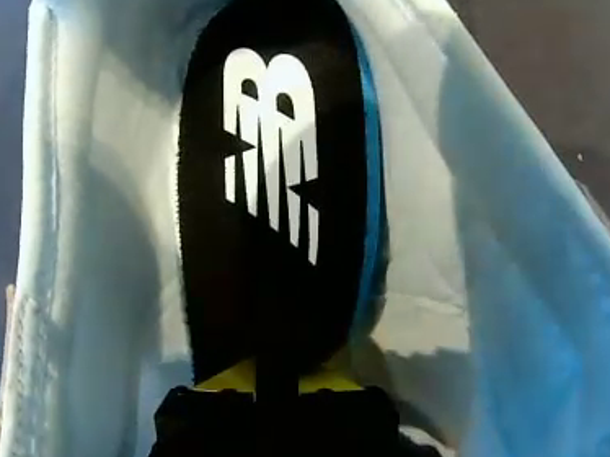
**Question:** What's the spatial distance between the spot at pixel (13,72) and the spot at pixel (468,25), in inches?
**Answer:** Approximately 10.7 inches.

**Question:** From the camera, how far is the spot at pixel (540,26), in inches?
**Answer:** Approximately 4.3 inches.

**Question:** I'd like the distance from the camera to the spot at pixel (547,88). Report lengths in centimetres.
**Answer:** Approximately 11.0 centimetres.

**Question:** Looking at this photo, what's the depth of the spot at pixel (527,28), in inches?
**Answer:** Approximately 4.3 inches.

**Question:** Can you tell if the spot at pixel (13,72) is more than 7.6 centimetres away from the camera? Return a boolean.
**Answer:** True

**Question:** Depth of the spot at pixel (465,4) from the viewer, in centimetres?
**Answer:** Approximately 11.4 centimetres.

